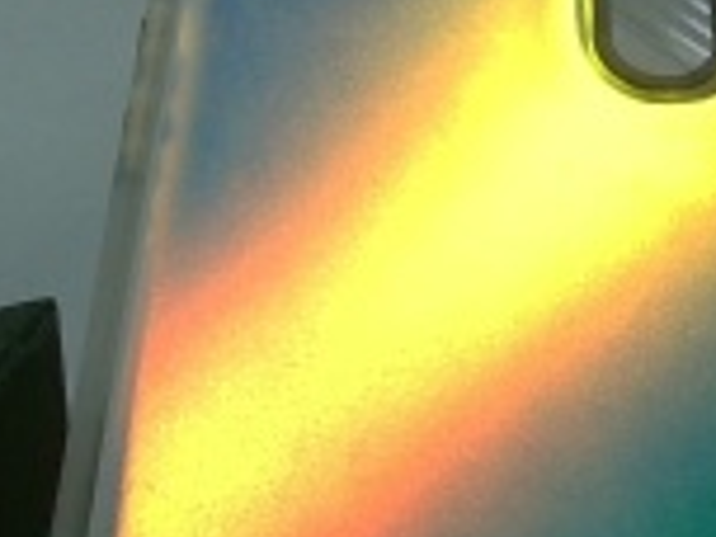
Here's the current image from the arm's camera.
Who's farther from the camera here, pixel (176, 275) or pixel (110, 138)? It would be pixel (110, 138).
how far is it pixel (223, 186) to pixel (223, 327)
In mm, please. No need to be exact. 15mm or so.
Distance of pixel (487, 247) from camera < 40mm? Nope.
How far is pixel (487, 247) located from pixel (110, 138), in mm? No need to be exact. Looks like 156mm.
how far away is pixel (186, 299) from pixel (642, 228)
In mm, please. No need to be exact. approx 42mm
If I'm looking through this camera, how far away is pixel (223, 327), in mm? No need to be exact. Maybe 92mm.
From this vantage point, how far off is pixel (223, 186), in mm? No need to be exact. About 99mm.
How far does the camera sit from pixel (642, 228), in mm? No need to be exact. I'd say 95mm.
